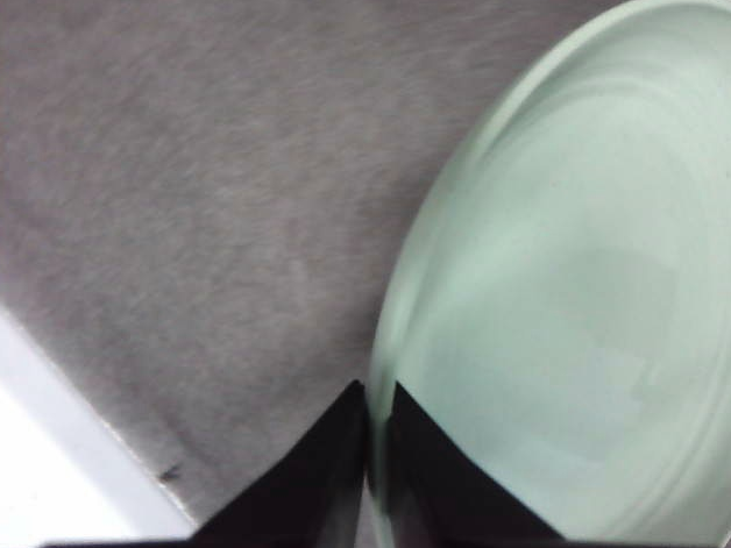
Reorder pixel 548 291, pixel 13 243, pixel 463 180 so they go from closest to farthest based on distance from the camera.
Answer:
pixel 463 180
pixel 548 291
pixel 13 243

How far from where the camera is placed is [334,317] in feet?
0.671

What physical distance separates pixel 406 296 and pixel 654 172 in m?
0.106

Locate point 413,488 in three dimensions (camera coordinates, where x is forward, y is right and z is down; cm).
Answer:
(8.0, 0.7, 3.2)

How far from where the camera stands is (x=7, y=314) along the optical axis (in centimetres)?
18.4

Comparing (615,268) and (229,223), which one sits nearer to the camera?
(615,268)

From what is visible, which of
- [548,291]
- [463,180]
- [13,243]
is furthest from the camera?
[13,243]

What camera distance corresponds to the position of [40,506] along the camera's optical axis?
0.631 feet

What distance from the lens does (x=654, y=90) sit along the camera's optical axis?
0.486ft

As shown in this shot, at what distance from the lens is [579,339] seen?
16.8 centimetres

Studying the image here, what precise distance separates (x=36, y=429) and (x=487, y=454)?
0.156 m

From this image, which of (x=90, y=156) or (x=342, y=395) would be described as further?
(x=90, y=156)

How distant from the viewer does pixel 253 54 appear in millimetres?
191

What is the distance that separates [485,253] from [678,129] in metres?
0.074

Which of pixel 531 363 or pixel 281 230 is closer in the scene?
pixel 531 363

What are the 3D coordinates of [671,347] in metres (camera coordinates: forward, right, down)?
(0.186, 0.108, 0.026)

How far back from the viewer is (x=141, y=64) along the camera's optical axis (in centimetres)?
18.5

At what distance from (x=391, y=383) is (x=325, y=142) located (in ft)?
0.388

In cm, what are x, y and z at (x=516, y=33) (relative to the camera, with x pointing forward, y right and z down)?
(20.7, 5.9, -9.5)

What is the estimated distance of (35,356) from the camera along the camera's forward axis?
0.187m

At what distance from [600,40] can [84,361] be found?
0.190 metres

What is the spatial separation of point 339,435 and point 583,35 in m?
0.099

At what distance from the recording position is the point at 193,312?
195 millimetres
